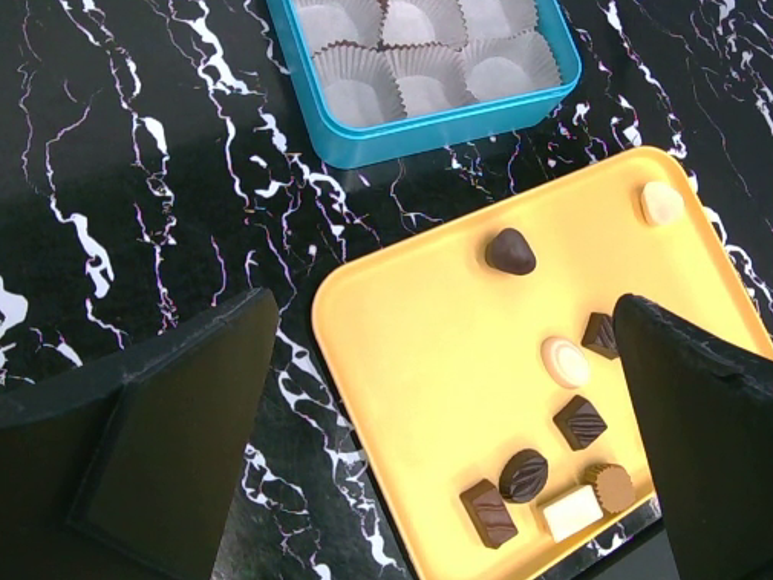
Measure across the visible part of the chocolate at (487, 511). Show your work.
Physical size ≈ 3.6 cm
Edges: (475, 485), (503, 542)
Apparent size = √((503 − 475)² + (542 − 485)²) = 64 px
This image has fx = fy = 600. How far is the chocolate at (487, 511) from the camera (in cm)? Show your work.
Depth = focal length × physical size ÷ apparent size = 600 × 3.6 ÷ 64 = 33.8 cm
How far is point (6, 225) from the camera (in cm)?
33.5
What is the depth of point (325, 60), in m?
0.39
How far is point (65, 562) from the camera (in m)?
0.07
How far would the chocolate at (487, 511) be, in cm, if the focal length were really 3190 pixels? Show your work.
Depth = focal length × physical size ÷ apparent size = 3190 × 3.6 ÷ 64 = 179.4 cm
